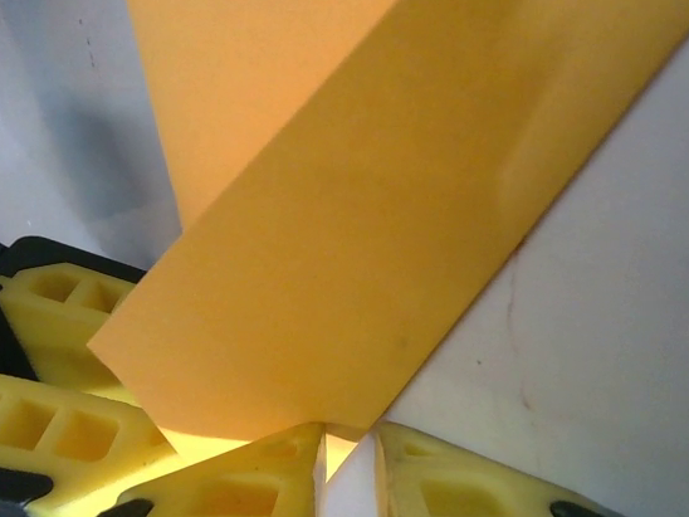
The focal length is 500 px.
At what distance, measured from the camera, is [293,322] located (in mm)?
79

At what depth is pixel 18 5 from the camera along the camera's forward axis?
14.8cm

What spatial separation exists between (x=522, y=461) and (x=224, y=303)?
5.1 centimetres

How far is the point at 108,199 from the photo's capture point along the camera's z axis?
6.19 inches

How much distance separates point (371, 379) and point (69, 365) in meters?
0.09

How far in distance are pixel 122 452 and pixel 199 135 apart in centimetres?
6.6

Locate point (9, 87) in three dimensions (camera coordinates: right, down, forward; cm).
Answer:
(-13.3, -6.8, 19.6)

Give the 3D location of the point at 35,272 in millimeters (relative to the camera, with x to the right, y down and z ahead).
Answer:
(-81, 4, 128)

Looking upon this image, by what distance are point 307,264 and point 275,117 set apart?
24mm

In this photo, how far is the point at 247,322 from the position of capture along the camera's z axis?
8.2 centimetres

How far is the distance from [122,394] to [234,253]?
84mm

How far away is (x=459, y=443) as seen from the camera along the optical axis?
77 millimetres

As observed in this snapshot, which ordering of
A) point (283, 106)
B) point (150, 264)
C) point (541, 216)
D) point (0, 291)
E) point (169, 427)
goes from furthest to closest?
1. point (150, 264)
2. point (0, 291)
3. point (169, 427)
4. point (283, 106)
5. point (541, 216)

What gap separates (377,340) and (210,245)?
3.0 cm

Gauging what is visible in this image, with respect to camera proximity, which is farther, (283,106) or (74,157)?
(74,157)

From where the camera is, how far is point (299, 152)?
0.210ft

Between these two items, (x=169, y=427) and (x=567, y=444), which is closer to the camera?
(x=567, y=444)

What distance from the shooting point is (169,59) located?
9.5 cm

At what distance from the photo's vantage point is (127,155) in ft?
0.43

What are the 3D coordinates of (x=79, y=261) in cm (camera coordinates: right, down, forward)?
(-7.4, 0.1, 13.7)

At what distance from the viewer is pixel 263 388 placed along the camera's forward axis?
0.292 ft

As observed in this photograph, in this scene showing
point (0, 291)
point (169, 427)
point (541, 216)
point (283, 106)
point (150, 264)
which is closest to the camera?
point (541, 216)
